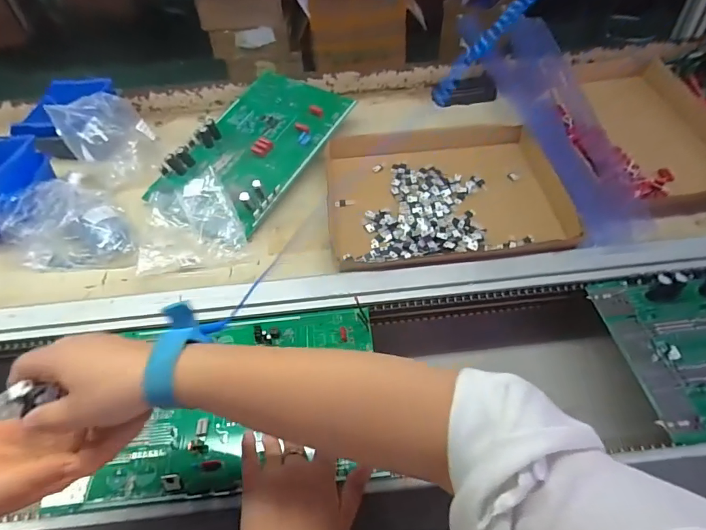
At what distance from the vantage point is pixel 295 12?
255.1cm

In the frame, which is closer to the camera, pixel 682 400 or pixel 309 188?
pixel 682 400

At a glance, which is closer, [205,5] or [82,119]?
[82,119]

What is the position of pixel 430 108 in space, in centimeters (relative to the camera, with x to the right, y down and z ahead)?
(13.6, -27.6, 76.0)

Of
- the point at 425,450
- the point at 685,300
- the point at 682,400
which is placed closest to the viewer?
the point at 425,450

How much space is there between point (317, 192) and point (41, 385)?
40.8 centimetres

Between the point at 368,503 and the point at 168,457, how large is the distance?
0.191m

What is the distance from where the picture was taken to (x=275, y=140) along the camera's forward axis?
665mm

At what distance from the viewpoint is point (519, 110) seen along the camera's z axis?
2.444 ft

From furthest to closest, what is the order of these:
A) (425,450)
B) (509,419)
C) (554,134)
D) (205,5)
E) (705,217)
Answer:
(205,5)
(554,134)
(705,217)
(425,450)
(509,419)

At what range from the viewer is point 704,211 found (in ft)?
1.923

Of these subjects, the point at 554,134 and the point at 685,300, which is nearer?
the point at 685,300

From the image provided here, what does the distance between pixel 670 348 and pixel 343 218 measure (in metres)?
0.404

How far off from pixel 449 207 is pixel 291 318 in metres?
0.271

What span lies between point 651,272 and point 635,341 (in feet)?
0.312

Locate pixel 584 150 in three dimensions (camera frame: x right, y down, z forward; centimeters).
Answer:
(34.1, -16.9, 63.7)

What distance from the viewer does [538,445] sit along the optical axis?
0.230 m

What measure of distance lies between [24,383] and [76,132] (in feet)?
1.508

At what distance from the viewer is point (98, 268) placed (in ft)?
1.909

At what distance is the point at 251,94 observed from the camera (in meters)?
0.726

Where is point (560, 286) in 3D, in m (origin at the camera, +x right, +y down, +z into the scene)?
(0.248, 0.026, 0.516)

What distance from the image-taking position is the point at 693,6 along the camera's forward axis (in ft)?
3.035

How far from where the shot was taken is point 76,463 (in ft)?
0.911
